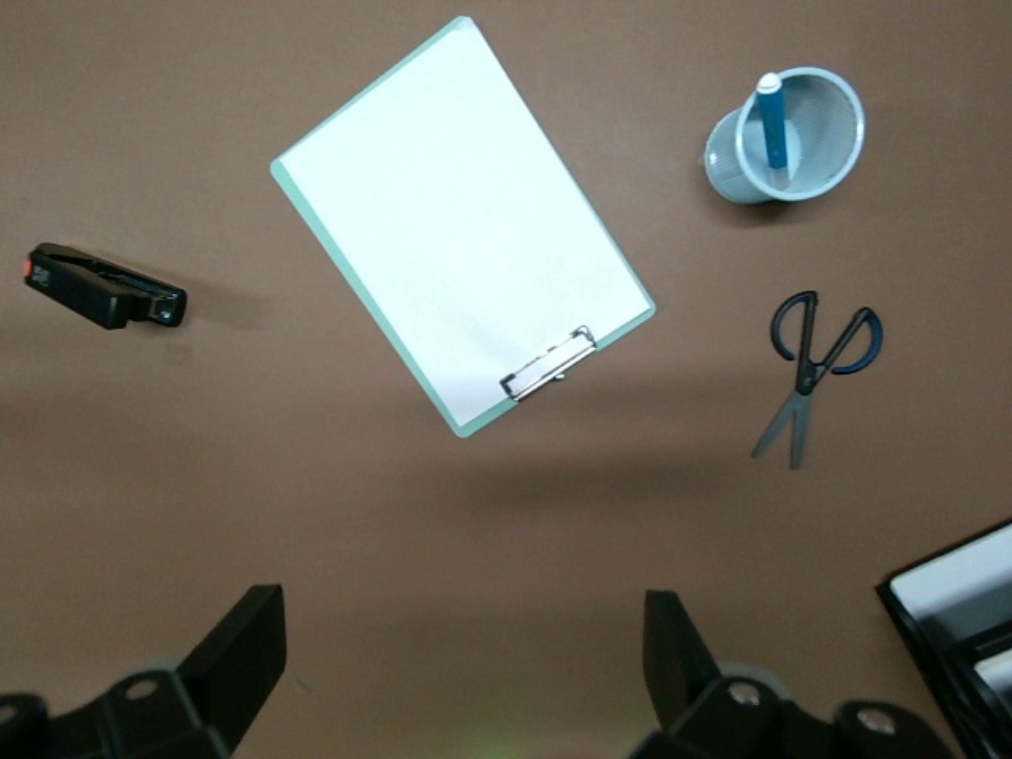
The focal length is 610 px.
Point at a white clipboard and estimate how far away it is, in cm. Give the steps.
Position in the image: (434, 188)
Edge pixels: (367, 89), (557, 375)
Span in pixels = sqrt((557 - 367)^2 + (375 - 89)^2) = 343 px
Real span ≈ 30.5 cm
Distance from the camera = focal length * real span / span in pixels = 610 * 30.5 / 343 = 54.2 cm
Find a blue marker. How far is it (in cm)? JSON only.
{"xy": [770, 90], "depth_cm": 40.8}
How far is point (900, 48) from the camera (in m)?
0.50
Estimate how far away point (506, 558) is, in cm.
60.7
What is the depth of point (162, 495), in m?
0.62
